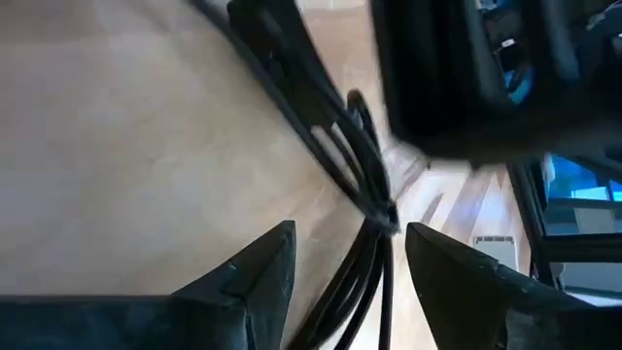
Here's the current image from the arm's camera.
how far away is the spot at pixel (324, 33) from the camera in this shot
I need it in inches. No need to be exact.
Somewhere near 7 in.

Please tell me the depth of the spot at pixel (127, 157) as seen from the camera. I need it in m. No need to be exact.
Looks like 0.09 m.

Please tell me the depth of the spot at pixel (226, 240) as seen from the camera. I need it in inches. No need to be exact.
Estimated at 5 in.

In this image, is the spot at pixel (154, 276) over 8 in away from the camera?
Nope

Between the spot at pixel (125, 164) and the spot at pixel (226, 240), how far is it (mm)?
Somewhere around 42 mm.

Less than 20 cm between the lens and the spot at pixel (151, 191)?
Yep

